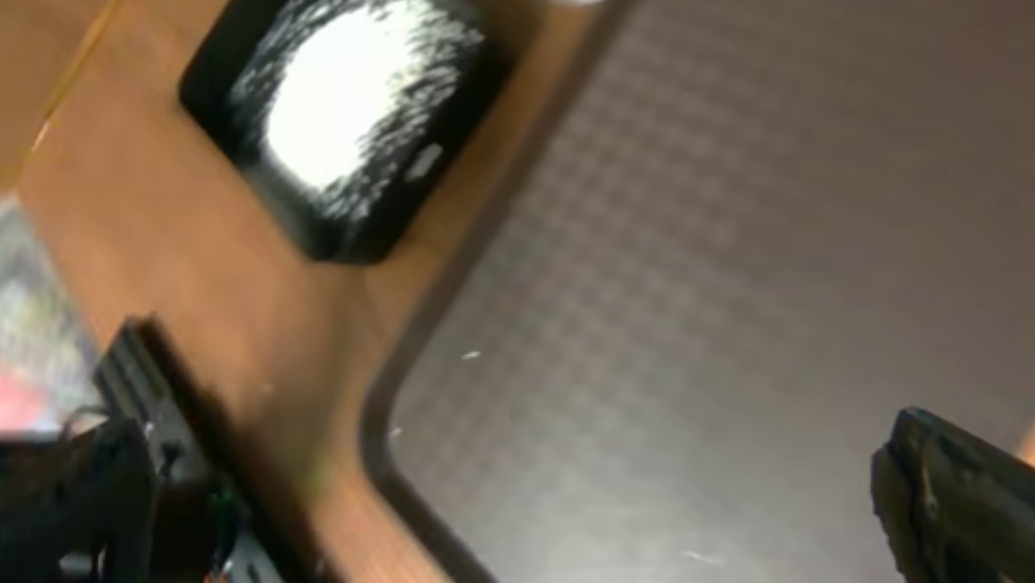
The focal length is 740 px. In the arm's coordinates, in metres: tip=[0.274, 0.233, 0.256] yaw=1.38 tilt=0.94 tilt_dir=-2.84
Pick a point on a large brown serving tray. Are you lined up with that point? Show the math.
Large brown serving tray: at (853, 188)
Spot straight below the gripper: (856, 490)
Offset right in the image ≈ 0.018 m
Offset up in the image ≈ 0.130 m
Image right, in the arm's axes = (cos(yaw), sin(yaw)) = (cos(1.38), sin(1.38)) = (0.190, 0.982)
Image up, in the arm's axes = (-sin(yaw), cos(yaw)) = (-0.982, 0.190)
Move = offset right · image right + offset up · image up = 0.018 · (0.190, 0.982) + 0.130 · (-0.982, 0.190) = (-0.124, 0.042) m
Goal = tip + move = (0.274, 0.233) + (-0.124, 0.042) = (0.150, 0.275) m
Distance to move = √((-0.124)² + 0.042²) = 0.131 m
Lined up (within 0.02 m)? 0.131 ≥ 0.02, so no
